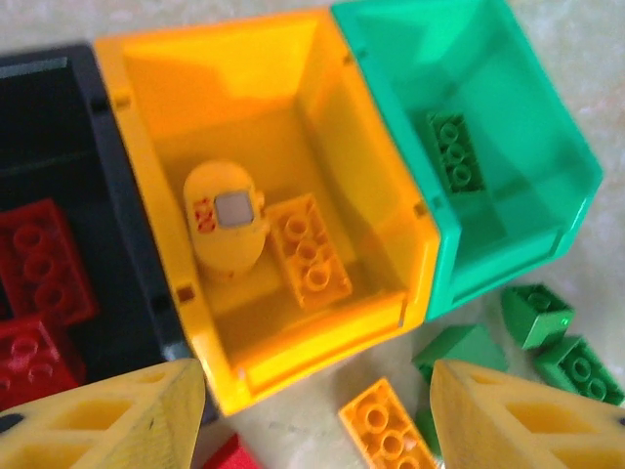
[request] Is the orange container at (x=294, y=357) less than 0.2 meters from where the fingers end? (yes/no)
[reply] Yes.
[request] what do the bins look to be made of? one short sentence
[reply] They look like they're made of plastic.
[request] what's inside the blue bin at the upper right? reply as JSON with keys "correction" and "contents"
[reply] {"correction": "the upper right bin is green, not blue", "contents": "one dark green toy brick"}
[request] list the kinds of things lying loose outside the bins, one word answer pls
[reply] Bricks
